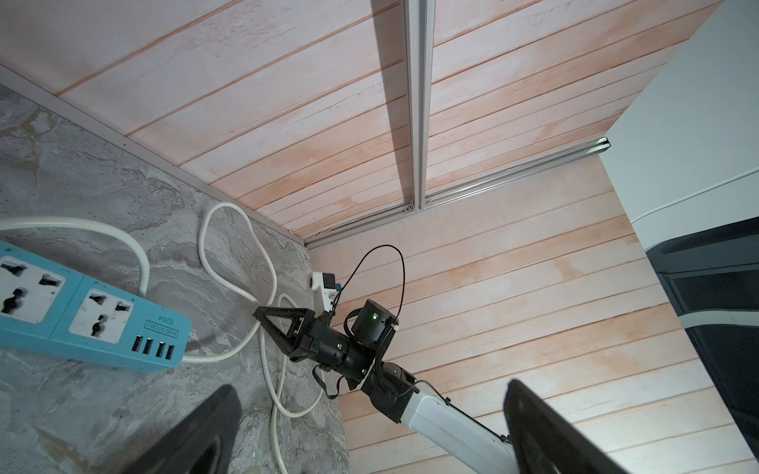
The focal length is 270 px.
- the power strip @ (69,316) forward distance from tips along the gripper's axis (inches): 3.6
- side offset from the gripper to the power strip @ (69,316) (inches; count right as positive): -9.0
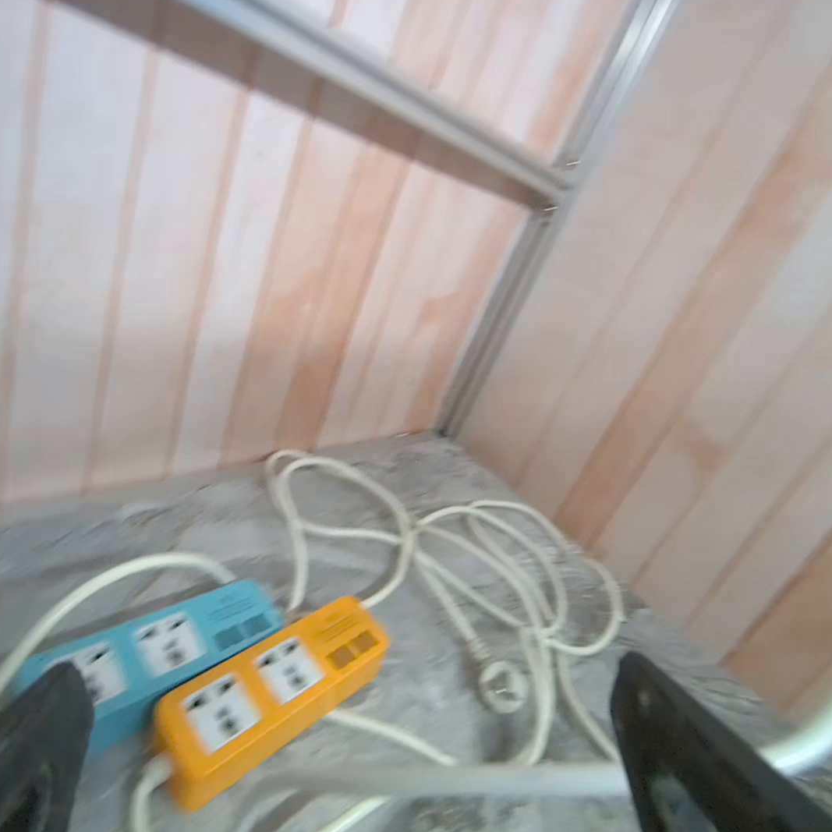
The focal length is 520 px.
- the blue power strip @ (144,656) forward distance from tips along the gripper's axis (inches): 5.9
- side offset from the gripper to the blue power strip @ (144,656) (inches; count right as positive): -4.9
